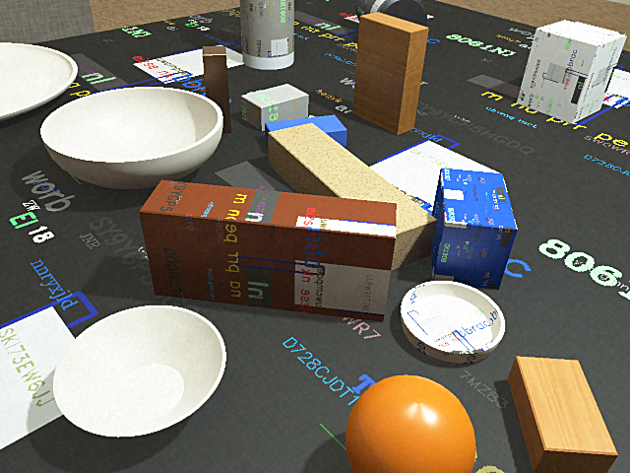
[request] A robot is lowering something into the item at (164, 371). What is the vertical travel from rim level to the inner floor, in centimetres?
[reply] 2 cm
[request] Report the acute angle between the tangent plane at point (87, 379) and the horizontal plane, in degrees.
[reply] 45°
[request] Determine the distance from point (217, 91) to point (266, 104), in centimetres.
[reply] 5 cm
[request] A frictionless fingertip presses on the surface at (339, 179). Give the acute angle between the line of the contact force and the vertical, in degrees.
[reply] 0°
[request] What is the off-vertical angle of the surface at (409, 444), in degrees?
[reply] 53°
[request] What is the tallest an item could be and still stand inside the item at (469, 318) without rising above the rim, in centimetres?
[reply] 1 cm
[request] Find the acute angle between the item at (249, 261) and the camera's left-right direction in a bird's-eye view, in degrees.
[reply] 8°
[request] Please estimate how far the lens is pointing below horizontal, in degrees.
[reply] 37°
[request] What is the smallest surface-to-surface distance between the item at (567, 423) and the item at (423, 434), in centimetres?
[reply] 4 cm
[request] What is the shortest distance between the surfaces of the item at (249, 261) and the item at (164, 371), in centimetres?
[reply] 3 cm
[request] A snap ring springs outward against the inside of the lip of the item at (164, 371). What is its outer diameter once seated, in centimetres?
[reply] 8 cm
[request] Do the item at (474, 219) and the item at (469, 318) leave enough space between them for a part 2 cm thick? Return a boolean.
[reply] false
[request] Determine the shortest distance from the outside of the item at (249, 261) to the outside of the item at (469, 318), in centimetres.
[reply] 1 cm
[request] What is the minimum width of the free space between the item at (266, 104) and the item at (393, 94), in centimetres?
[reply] 5 cm
